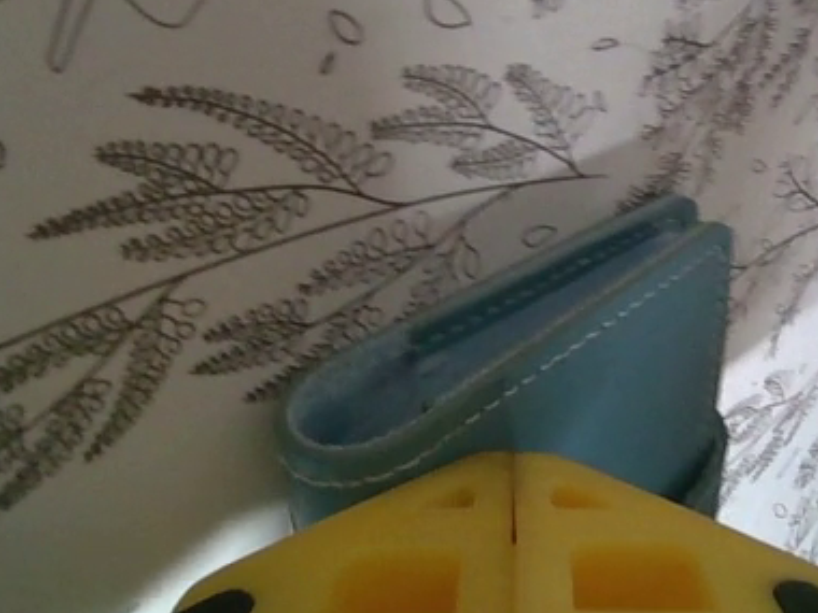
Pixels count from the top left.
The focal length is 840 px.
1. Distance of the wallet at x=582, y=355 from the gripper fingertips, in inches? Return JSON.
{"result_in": 0.7}
